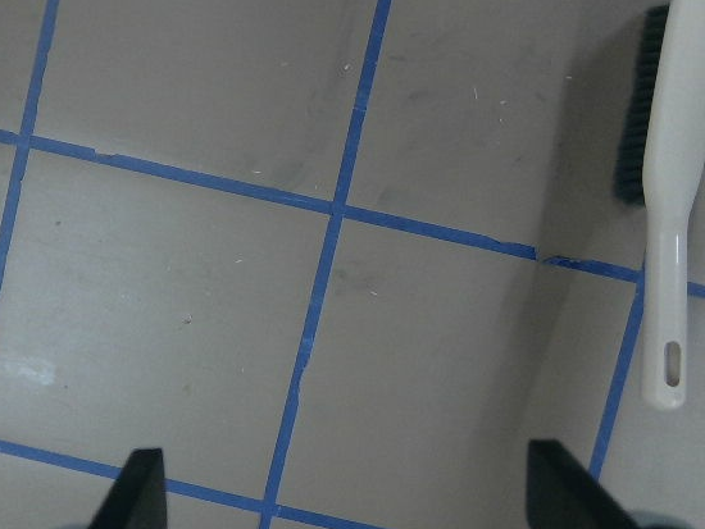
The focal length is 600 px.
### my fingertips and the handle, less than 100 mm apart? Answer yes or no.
no

